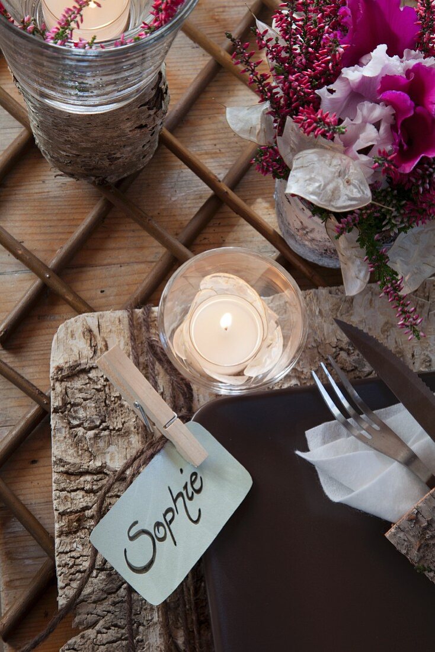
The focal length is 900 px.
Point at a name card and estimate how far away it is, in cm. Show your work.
Position in the image: (170, 516)
Opposite edges: (122, 575), (226, 451)
Span in the image = √((226 − 122)² + (575 − 451)²) = 162 px
True span ≈ 7.6 cm
Distance = focal length × true span / span in the image = 900 × 7.6 / 162 = 42.2 cm
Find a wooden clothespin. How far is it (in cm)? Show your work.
Position in the image: (150, 404)
Opposite edges: (104, 353), (201, 462)
Span in the image = √((201 − 104)² + (462 − 353)²) = 146 px
True span ≈ 6.6 cm
Distance = focal length × true span / span in the image = 900 × 6.6 / 146 = 40.7 cm
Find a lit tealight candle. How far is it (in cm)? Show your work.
Position in the image: (226, 333)
Opposite edges: (225, 374), (227, 294)
Span in the image = √((227 − 225)² + (374 − 294)²) = 80 px
True span ≈ 4.0 cm
Distance = focal length × true span / span in the image = 900 × 4.0 / 80 = 45.0 cm
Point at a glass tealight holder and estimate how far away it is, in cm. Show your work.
Position in the image: (233, 320)
Opposite edges: (168, 284), (298, 357)
Span in the image = √((298 − 168)² + (357 − 284)²) = 149 px
True span ≈ 7.5 cm
Distance = focal length × true span / span in the image = 900 × 7.5 / 149 = 45.3 cm
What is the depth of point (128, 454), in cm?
45.6
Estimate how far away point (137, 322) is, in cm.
47.5
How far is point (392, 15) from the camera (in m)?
0.385
